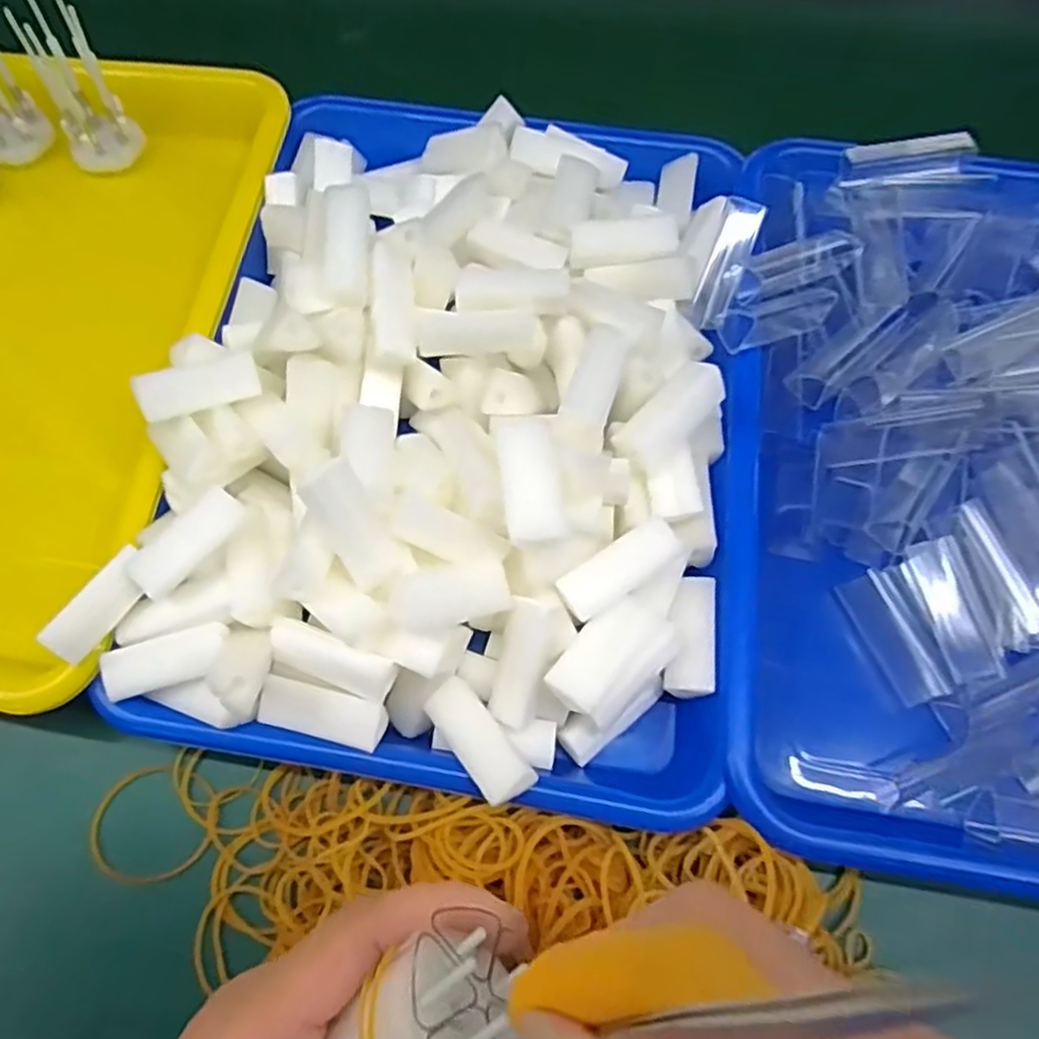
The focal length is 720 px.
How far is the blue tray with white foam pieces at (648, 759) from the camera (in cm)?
30.6
